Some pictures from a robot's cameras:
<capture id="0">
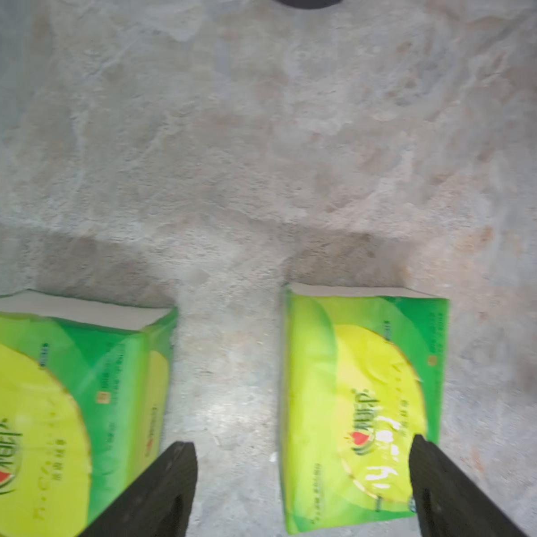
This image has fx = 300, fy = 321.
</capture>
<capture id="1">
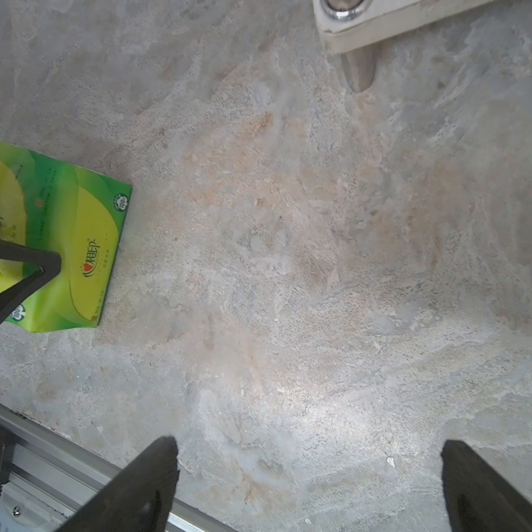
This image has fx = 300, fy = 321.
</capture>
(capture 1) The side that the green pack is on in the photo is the left.
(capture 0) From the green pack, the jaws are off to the left as seen in the photo.
